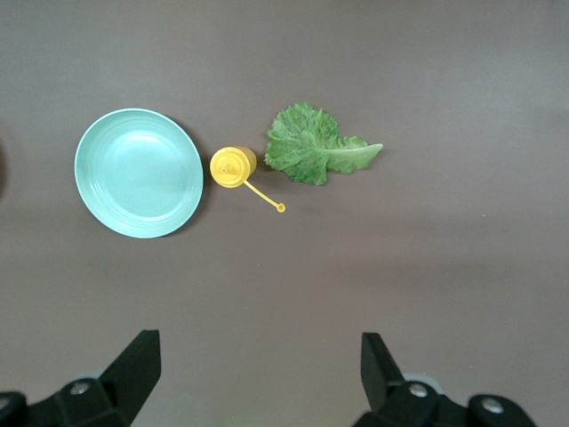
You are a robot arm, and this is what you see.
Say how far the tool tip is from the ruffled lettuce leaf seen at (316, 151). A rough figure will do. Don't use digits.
sixteen inches
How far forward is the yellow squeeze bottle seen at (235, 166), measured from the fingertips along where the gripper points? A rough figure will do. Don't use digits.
ten inches
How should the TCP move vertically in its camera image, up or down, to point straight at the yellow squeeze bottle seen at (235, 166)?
up
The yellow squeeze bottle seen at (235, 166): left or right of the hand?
left
